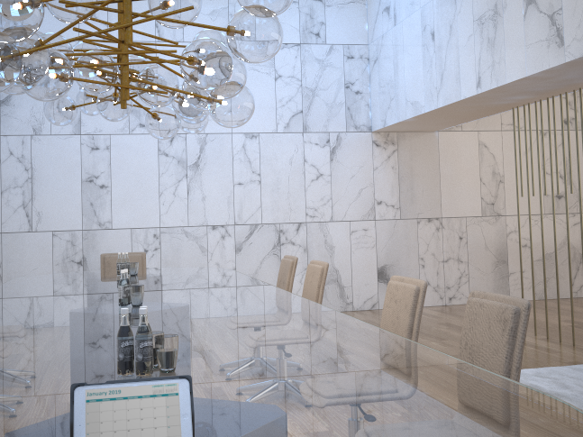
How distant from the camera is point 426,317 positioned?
33.7 feet

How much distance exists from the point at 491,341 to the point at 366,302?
322 inches

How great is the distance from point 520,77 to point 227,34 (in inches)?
159

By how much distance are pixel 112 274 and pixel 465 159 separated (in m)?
5.89

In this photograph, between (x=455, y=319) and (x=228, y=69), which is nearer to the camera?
(x=228, y=69)

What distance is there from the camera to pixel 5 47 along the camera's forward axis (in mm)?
3437

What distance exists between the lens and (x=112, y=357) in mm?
2968

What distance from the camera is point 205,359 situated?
2.85m

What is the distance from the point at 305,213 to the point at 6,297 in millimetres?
5934

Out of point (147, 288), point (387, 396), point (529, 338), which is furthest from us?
point (529, 338)

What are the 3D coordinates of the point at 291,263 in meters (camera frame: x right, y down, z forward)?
(0.00, 0.38, 6.73)

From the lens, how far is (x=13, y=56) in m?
3.46

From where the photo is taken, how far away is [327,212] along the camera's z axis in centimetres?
1114

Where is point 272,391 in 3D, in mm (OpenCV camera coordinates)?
(-54, 489, 2298)

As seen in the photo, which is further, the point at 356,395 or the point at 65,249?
the point at 65,249

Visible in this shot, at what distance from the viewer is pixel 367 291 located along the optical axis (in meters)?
11.2

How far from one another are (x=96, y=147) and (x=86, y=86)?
5.63 m

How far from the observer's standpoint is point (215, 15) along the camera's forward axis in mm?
10811

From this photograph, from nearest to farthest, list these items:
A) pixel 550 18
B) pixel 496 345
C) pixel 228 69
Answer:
pixel 496 345
pixel 228 69
pixel 550 18

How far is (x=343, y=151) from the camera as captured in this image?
36.7 feet

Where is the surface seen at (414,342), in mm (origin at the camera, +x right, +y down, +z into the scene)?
(466, 471, 3072)

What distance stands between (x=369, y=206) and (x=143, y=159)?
320 cm

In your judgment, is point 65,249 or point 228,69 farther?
point 65,249
